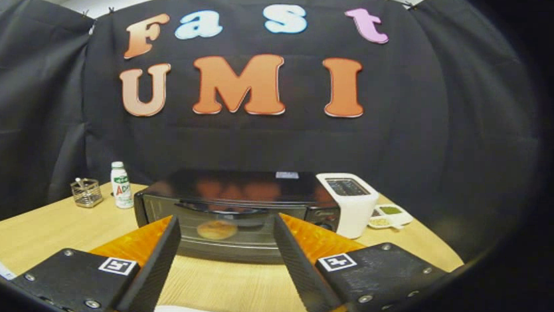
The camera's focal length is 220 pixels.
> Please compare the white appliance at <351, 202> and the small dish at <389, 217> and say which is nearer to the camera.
The white appliance.
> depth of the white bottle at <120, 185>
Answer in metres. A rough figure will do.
0.49 metres.
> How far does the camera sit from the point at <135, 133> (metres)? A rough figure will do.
0.80 metres.
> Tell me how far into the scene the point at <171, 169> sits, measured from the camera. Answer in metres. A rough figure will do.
0.84 metres.
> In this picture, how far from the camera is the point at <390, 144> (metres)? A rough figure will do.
0.81 metres.
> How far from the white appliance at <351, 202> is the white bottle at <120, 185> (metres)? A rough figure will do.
0.58 metres.
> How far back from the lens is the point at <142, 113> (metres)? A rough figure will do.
0.78 metres.
